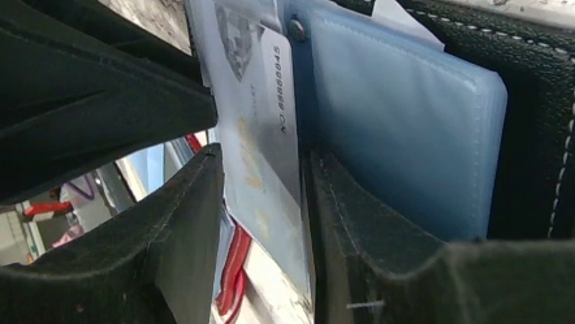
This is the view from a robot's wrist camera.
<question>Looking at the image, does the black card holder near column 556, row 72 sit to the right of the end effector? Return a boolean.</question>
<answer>true</answer>
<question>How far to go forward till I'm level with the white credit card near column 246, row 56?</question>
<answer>2.1 centimetres</answer>
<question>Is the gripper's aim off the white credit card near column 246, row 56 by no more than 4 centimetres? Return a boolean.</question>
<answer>true</answer>
